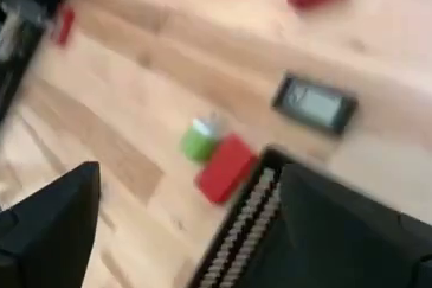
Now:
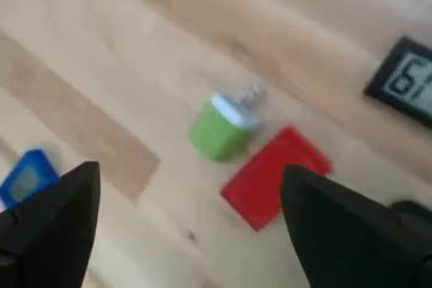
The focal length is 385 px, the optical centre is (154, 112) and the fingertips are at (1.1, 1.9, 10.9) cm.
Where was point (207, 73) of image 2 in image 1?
[195, 112]
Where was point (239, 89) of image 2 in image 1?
[209, 115]
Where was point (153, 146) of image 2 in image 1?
[160, 164]
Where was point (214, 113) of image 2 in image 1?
[193, 129]
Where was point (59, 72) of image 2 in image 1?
[110, 124]
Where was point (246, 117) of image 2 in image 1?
[212, 131]
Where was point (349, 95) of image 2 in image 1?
[269, 112]
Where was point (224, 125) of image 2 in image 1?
[198, 136]
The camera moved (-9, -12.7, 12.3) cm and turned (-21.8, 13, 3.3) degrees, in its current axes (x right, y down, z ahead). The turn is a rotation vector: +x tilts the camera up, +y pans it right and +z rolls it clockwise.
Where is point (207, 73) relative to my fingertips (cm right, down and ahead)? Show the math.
Match in image 1: (195, 112)
Lens distortion: small
With the camera's turn undone = (195, 112) rotated by (21.8, -13, -3.3) degrees = (101, -43)
Parallax in y = -43 - 73 = -116 px
Pixels from centre = -43 - 112 = -155 px
Depth = (focal length * move down - pixels from centre * move ahead) / parallax = (385 * (-12.7) - (-155) * 12.3) / (-116) = (-4889.5 - (-1906.5)) / (-116) = -2983 / (-116) = 25.7 cm
Right of the camera = (x - centre x) * depth / focal length = (207 - 154) * 25.7 / 385 = 3.5 cm
Down from the camera = (y - centre y) * depth / focal length = (73 - 112) * 25.7 / 385 = -2.6 cm
From the fingertips = (right, down, depth) - fingertips = (3.5, -2.6, 25.7) - (1.1, 1.9, 10.9) = (2.4, -4.5, 14.8) cm
Between the fingers? no
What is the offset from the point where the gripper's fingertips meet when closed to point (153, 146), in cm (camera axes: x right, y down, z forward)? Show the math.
Match in image 1: (160, 164)
Lens distortion: small
With the camera's turn undone = (160, 164) rotated by (21.8, -13, -3.3) degrees = (68, 16)
Parallax in y = 16 - 146 = -130 px
Pixels from centre = 16 - 112 = -96 px
Depth = (focal length * move down - pixels from centre * move ahead) / parallax = (385 * (-12.7) - (-96) * 12.3) / (-130) = (-4889.5 - (-1180.8)) / (-130) = -3708.7 / (-130) = 28.5 cm
Right of the camera = (x - centre x) * depth / focal length = (153 - 154) * 28.5 / 385 = -0.1 cm
Down from the camera = (y - centre y) * depth / focal length = (146 - 112) * 28.5 / 385 = 2.5 cm
From the fingertips = (right, down, depth) - fingertips = (-0.1, 2.5, 28.5) - (1.1, 1.9, 10.9) = (-1.2, 0.6, 17.6) cm
Between the fingers? no
